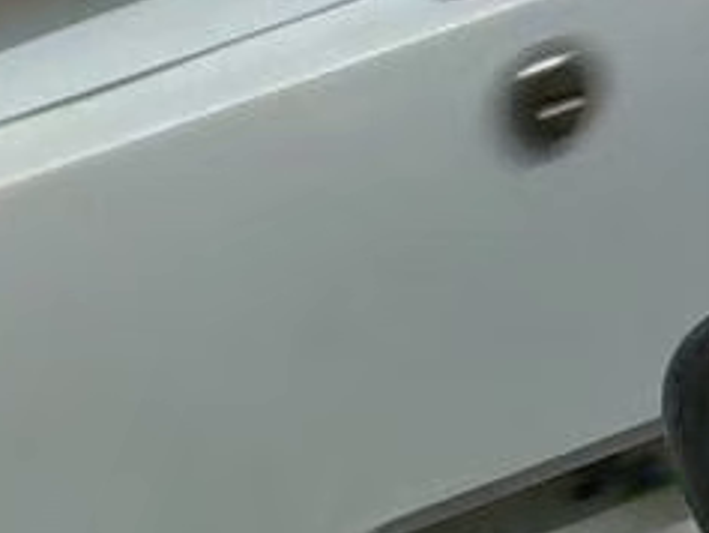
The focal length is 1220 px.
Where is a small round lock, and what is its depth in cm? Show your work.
Pixel: (548, 94)
Edge pixels: (510, 130), (592, 69)
Span in pixels = √((592 − 510)² + (130 − 69)²) = 102 px
Real span ≈ 1.9 cm
Distance = focal length × real span ÷ span in pixels = 1220 × 1.9 ÷ 102 = 22.7 cm
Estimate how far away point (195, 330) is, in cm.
24.1
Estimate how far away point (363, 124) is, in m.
0.223
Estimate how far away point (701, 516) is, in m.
0.099
